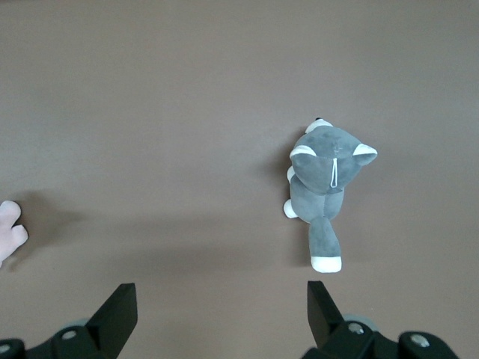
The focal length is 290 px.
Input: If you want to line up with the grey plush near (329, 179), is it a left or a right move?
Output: right
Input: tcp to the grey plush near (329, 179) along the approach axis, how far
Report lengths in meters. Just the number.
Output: 0.311
